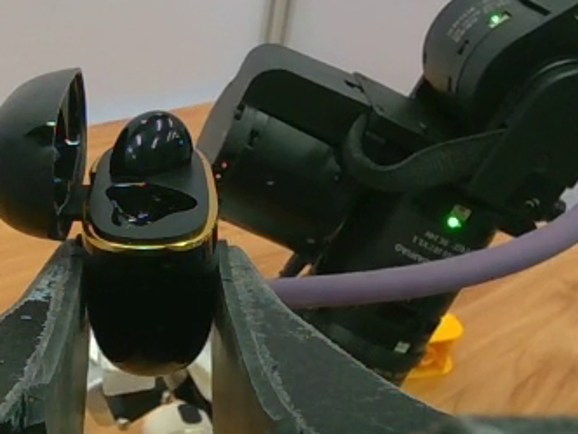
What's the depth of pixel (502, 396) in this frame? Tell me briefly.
Pixel (502, 396) appears at a camera distance of 54.7 cm.

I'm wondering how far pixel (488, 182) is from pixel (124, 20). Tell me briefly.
The real-world distance between pixel (124, 20) and pixel (488, 182) is approximately 66.7 cm.

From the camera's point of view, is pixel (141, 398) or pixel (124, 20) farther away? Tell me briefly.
Out of pixel (124, 20) and pixel (141, 398), the one further from the camera is pixel (124, 20).

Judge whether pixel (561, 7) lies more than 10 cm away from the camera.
yes

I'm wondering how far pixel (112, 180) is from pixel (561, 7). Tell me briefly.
The direct distance between pixel (561, 7) and pixel (112, 180) works out to 19.0 cm.

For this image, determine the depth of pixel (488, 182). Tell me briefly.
From the viewpoint of this photo, pixel (488, 182) is 27.1 cm away.

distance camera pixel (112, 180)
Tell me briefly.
Pixel (112, 180) has a depth from the camera of 12.3 cm.

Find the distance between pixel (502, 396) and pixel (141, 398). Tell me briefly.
The 3D distance between pixel (502, 396) and pixel (141, 398) comes to 32.8 cm.

